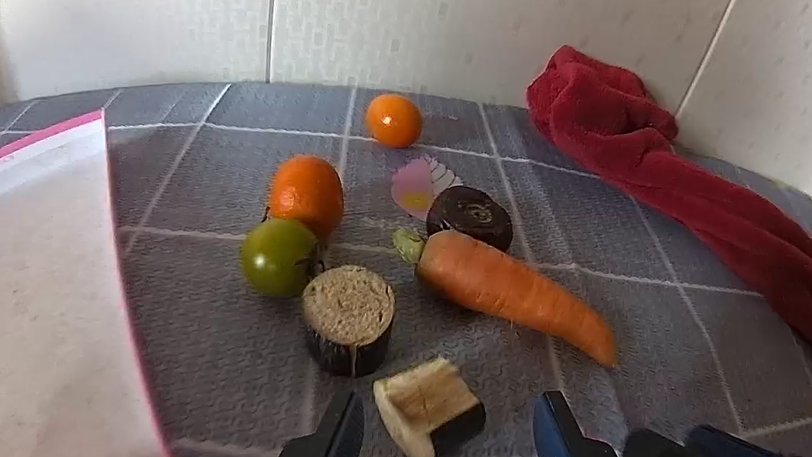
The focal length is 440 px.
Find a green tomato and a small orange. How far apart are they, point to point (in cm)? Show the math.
Green tomato: pixel (277, 256), depth ≈ 16.5 cm
Small orange: pixel (392, 119), depth ≈ 26.2 cm
Difference in the image plane ≈ 9.7 cm
Depth difference = 26.2 − 16.5 = 9.7 cm
Straight-line distance = √(difference in the image plane² + depth difference²) = √(9.7² + 9.7²) = 13.7 cm
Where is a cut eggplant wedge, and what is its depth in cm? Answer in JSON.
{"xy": [431, 408], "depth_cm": 13.6}
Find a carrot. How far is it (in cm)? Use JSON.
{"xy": [512, 297], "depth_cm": 18.8}
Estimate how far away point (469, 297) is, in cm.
18.9
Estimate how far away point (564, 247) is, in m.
0.246
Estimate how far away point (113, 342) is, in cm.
14.5
